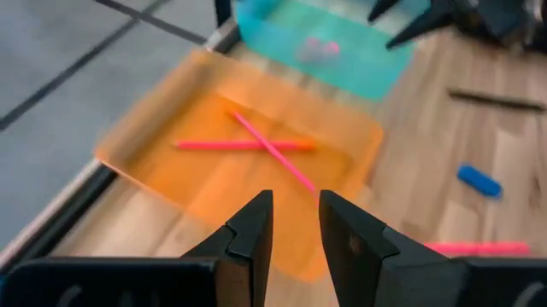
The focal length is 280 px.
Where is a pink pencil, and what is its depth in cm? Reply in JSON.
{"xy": [274, 152], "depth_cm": 34.1}
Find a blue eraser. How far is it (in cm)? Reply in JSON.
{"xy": [472, 176], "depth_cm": 33.5}
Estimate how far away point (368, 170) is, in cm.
34.4
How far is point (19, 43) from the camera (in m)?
1.642
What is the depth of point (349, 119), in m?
0.340
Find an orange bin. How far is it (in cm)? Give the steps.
Pixel: (208, 180)
Edge pixels: (204, 222), (287, 82)
Apparent span = sqrt((287 - 204)^2 + (222 - 82)^2) = 163 px
Actual span ≈ 19.7 cm
Depth = focal length * actual span / apparent span = 280 * 19.7 / 163 = 33.8 cm
